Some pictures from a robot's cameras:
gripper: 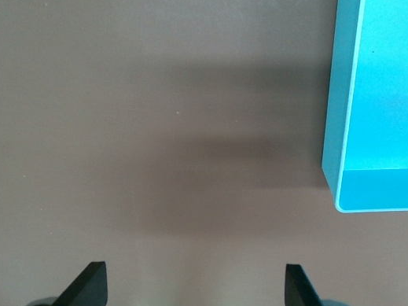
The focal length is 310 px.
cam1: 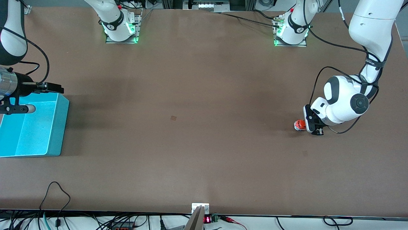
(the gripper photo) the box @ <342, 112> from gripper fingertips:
10.7 inches.
